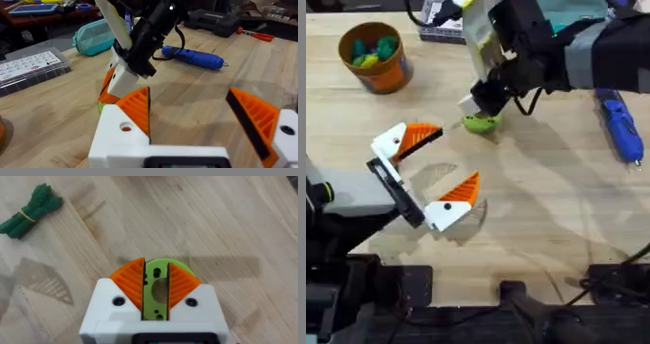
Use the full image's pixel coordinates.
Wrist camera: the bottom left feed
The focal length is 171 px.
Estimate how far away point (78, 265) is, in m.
0.26
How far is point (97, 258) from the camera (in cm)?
25.5
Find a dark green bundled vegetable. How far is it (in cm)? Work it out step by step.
Position in the image: (28, 210)
Edges: (8, 236), (52, 192)
Size in the image = √((52 - 8)² + (236 - 192)²) = 62 px
True size ≈ 9.1 cm
Depth = focal length · true size / size in the image = 171 · 9.1 / 62 = 25.1 cm
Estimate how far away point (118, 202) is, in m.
0.26
